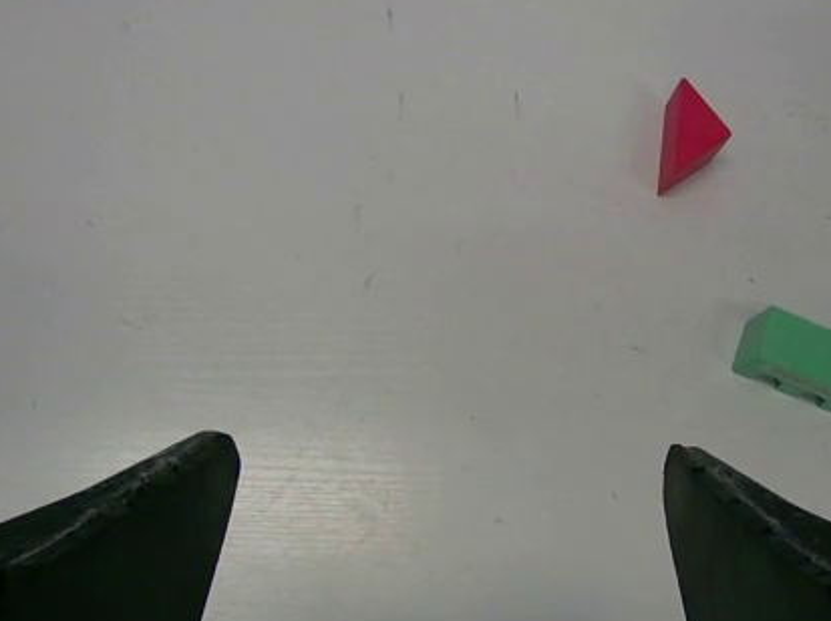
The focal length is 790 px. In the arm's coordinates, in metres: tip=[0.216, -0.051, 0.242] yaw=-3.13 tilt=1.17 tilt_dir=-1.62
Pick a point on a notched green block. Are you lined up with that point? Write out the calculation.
Notched green block: pixel (805, 360)
Going straight down, the gripper lands at: (396, 541)
Gap right in the image: about 0.195 m
Gap up in the image: about 0.088 m
Image right, in the arm's axes = (cos(yaw), sin(yaw)) = (cos(-3.13), sin(-3.13)) = (-1.000, -0.012)
Image up, in the arm's axes = (-sin(yaw), cos(yaw)) = (0.012, -1.000)
Move = gap right * image right + gap up * image up = 0.195 * (-1.000, -0.012) + 0.088 * (0.012, -1.000) = (-0.194, -0.090) m
Goal = tip + move = (0.216, -0.051) + (-0.194, -0.090) = (0.022, -0.141) m
Length of the move = sqrt((-0.194)^2 + (-0.090)^2) = 0.214 m
Lined up (within 0.02 m)? 0.214 >= 0.02, so no
